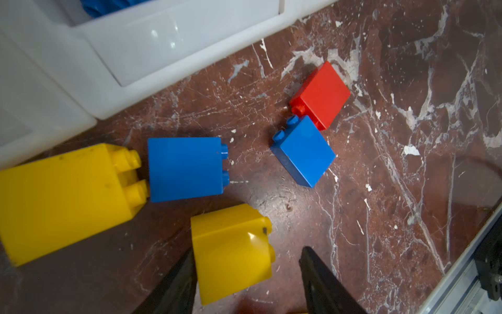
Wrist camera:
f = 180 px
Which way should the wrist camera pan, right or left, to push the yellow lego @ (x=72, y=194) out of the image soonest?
right
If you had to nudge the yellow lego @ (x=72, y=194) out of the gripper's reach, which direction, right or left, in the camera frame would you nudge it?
left
